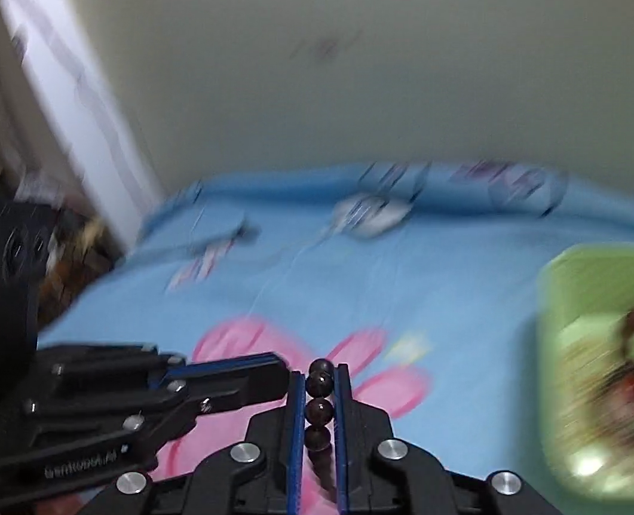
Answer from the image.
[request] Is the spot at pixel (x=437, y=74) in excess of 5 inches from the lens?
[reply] yes
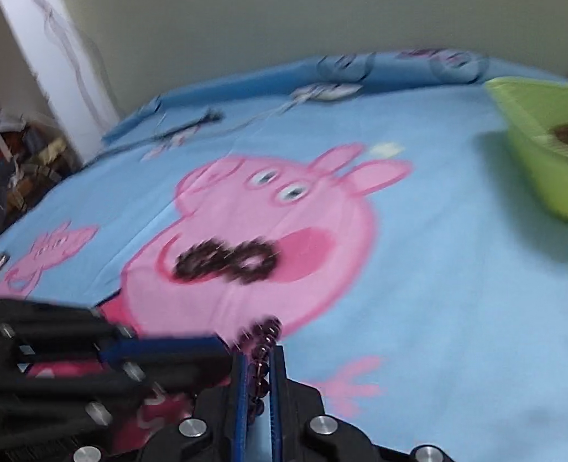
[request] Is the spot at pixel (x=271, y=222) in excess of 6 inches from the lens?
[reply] yes
